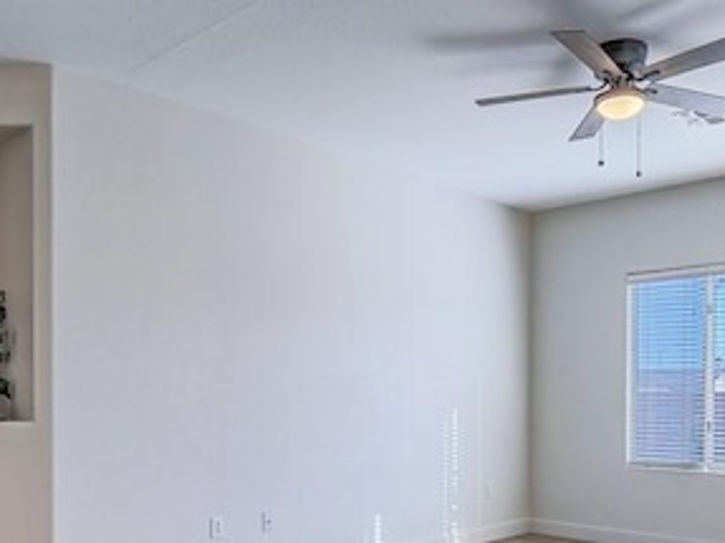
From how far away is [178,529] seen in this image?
452cm

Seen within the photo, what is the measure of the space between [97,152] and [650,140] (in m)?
3.24

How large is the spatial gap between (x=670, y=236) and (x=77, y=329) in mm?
4294

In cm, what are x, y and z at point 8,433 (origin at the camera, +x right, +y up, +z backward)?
(-178, -84, -417)

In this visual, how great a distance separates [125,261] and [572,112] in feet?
8.58

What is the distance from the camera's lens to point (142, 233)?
15.3 ft

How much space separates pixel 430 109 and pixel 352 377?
1864mm

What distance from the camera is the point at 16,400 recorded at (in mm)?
4360

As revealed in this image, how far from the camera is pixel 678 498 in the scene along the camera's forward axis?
5774mm

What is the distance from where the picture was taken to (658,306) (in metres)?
6.23

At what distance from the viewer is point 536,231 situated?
280 inches

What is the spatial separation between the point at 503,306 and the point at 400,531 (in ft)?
7.14

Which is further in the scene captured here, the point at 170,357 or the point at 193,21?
the point at 170,357

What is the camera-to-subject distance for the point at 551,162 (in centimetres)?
565

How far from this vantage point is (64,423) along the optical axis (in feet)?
13.8

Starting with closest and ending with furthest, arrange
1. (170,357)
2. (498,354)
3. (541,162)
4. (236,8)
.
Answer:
(236,8) < (170,357) < (541,162) < (498,354)

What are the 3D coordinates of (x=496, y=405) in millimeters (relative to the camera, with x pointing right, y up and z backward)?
(1134, -1133, -6610)

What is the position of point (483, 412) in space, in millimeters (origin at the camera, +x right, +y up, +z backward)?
(1008, -1175, -6487)

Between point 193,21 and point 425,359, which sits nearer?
point 193,21

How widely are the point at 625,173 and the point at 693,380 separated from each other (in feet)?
5.43

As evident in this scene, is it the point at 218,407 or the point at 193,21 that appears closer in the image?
the point at 193,21

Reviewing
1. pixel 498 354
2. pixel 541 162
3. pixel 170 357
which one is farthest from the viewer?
pixel 498 354

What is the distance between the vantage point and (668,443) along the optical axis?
5981mm
